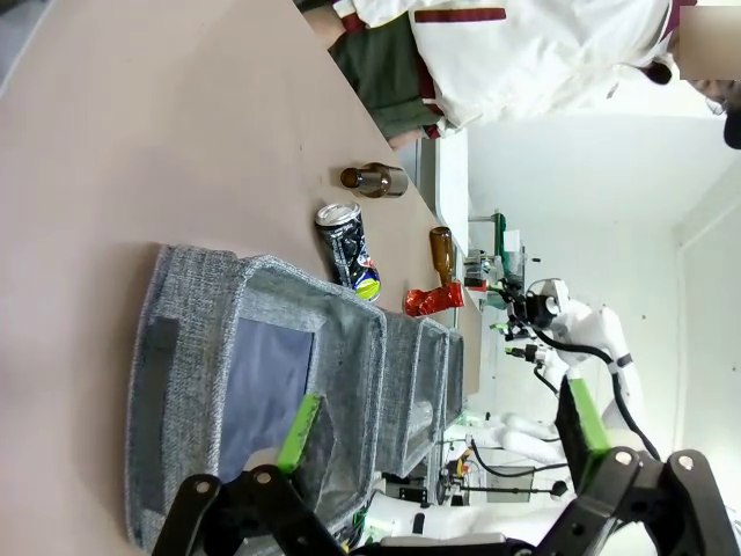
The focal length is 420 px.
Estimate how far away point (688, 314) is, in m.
2.97
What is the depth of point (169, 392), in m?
0.23
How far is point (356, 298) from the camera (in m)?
0.39
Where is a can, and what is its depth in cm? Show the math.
Pixel: (338, 220)
Endpoints: (330, 259), (366, 248)
Span in pixels = sqrt((366 - 330)^2 + (259 - 248)^2) = 38 px
Real span: about 4.5 cm
Distance from the camera = focal length * real span / span in pixels = 420 * 4.5 / 38 = 49.7 cm
